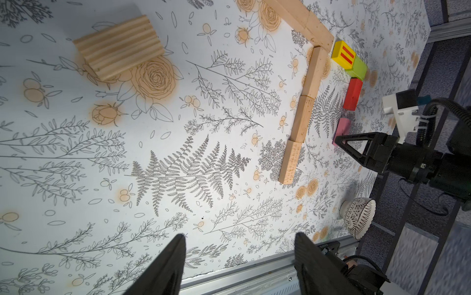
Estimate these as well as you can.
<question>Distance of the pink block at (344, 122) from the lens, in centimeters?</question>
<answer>37.1 centimeters</answer>
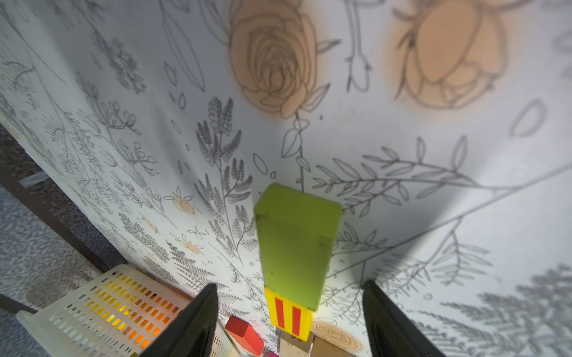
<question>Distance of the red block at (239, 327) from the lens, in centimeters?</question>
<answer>24.4 centimeters</answer>
